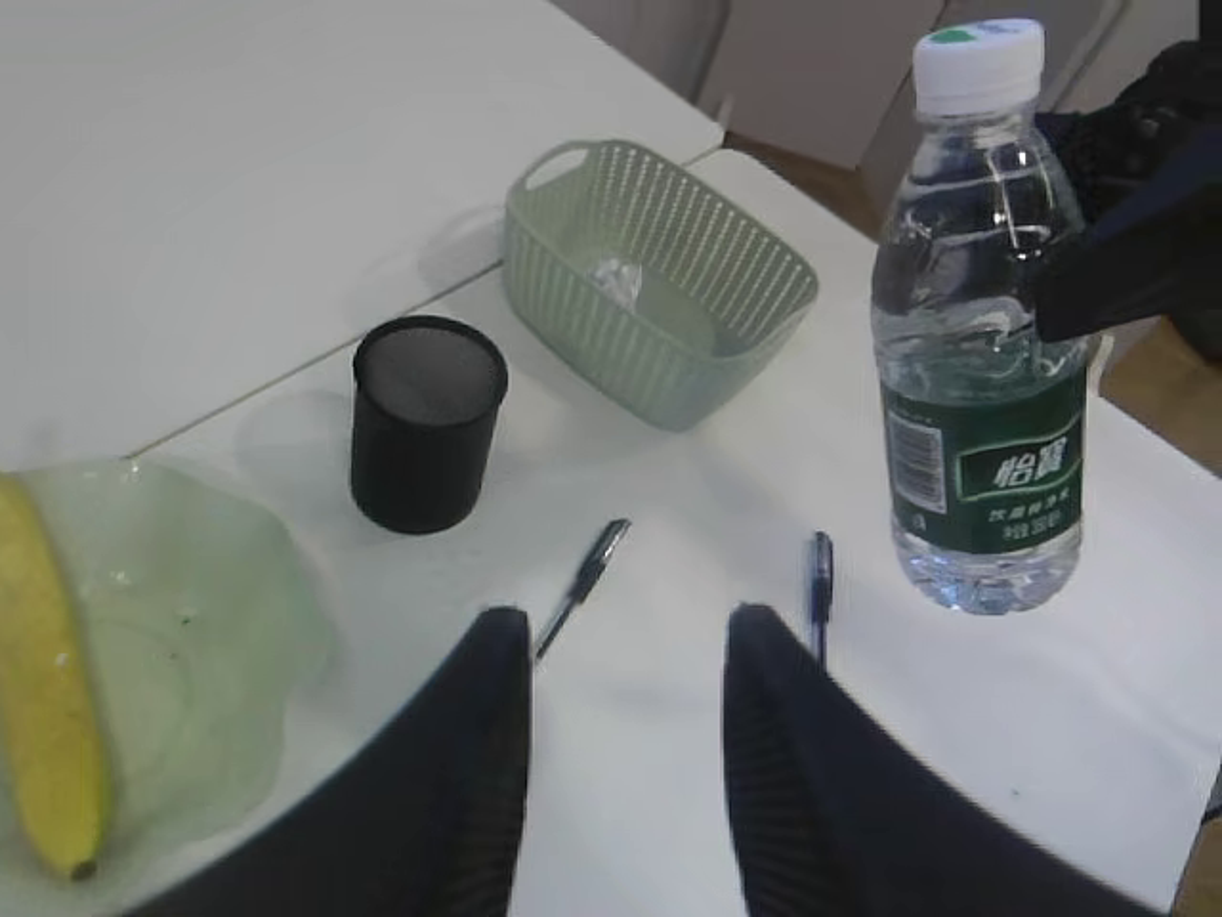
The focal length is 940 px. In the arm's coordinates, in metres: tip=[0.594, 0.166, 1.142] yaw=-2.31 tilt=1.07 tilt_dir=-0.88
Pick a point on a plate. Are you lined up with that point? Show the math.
Plate: at (193, 595)
Where the gripper would land if lowered straight down: below the image
Offset right in the image ≈ -0.136 m
Offset up in the image ≈ 0.188 m
Image right, in the arm's axes = (cos(yaw), sin(yaw)) = (cos(-2.31), sin(-2.31)) = (-0.674, -0.739)
Image up, in the arm's axes = (-sin(yaw), cos(yaw)) = (0.739, -0.674)
Move = offset right * image right + offset up * image up = -0.136 * (-0.674, -0.739) + 0.188 * (0.739, -0.674) = (0.231, -0.026) m
New position = tip + move = (0.594, 0.166) + (0.231, -0.026) = (0.825, 0.140) m
Distance to move = sqrt(0.231^2 + (-0.026)^2) = 0.232 m
Lined up (within 0.02 m)? 0.232 >= 0.02, so no
